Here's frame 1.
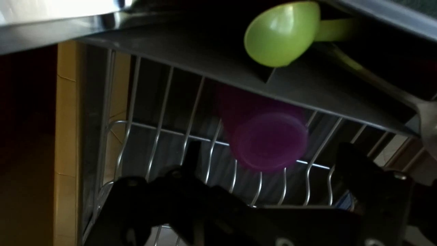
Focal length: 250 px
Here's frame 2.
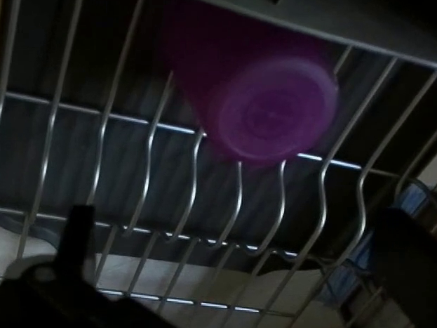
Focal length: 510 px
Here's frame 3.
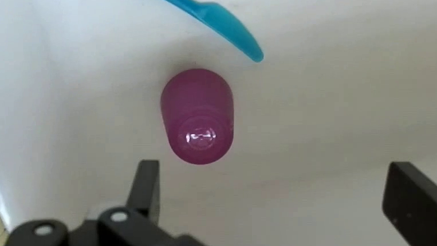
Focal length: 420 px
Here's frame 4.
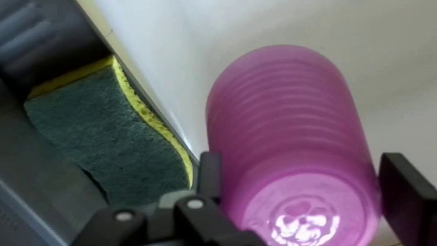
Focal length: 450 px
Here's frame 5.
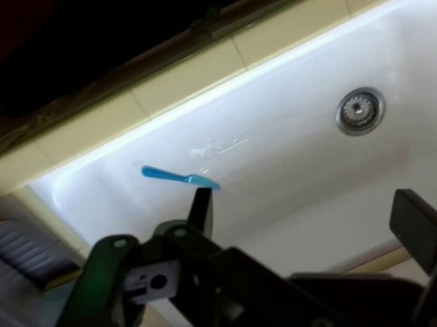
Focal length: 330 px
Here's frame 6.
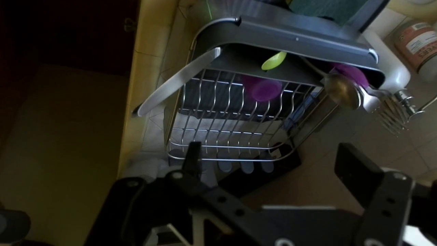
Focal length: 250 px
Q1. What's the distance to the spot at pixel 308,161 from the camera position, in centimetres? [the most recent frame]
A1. 80.0 cm

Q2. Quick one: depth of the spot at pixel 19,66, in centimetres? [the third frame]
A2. 33.1 cm

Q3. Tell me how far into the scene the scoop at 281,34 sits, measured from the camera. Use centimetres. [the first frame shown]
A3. 11.2 cm

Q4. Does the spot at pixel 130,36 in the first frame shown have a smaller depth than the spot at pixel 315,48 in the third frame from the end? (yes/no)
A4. yes

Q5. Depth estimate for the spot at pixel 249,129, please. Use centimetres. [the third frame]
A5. 45.7 cm

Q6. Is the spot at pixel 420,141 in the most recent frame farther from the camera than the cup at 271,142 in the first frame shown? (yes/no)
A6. yes

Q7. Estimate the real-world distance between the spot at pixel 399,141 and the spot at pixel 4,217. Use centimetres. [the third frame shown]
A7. 40.2 cm

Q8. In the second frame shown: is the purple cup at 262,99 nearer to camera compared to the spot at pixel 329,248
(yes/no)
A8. yes

